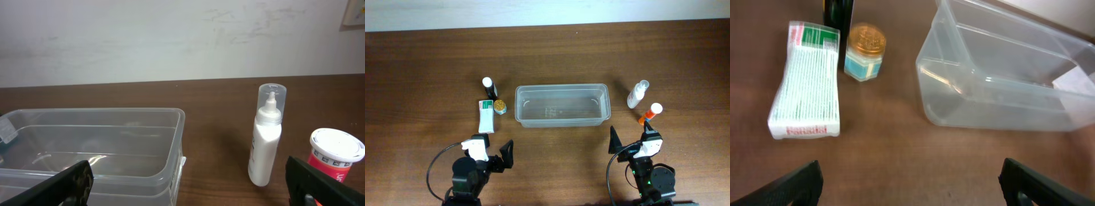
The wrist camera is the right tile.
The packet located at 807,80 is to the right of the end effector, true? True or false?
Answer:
False.
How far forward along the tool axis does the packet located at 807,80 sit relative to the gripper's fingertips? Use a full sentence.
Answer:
Only counting the approach direction, the packet located at 807,80 is forward of the fingertip plane by 3.2 in.
